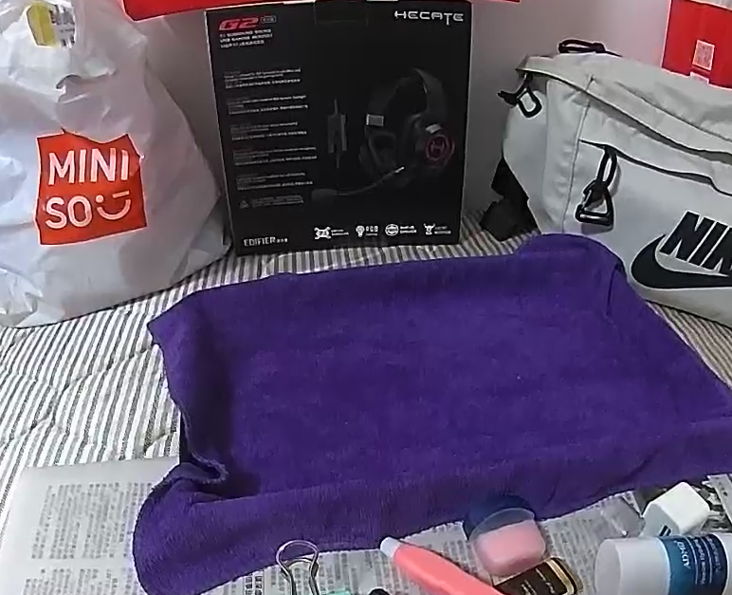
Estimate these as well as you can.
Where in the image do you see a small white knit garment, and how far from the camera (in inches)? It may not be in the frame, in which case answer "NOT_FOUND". NOT_FOUND
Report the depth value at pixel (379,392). ~14.4 in
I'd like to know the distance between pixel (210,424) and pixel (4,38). ~12.3 in
